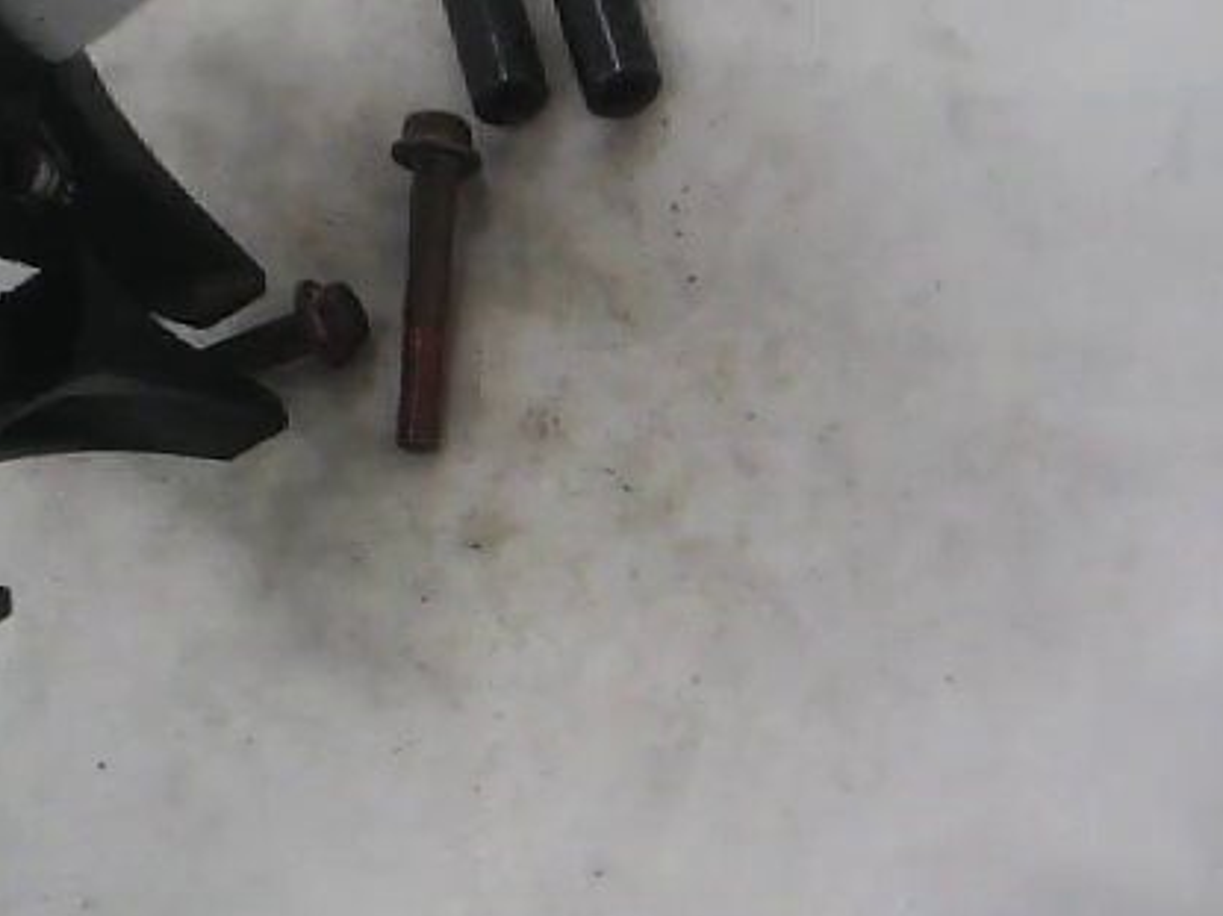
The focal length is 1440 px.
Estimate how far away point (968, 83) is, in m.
0.310
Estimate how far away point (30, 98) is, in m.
0.242
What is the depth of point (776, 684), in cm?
30.4
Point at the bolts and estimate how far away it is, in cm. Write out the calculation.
Location: (428, 278)
Opposite edges: (435, 113), (439, 440)
Apparent size = sqrt((439 - 435)**2 + (440 - 113)**2) = 327 px
Real size ~ 7.1 cm
Depth = focal length * real size / apparent size = 1440 * 7.1 / 327 = 31.3 cm
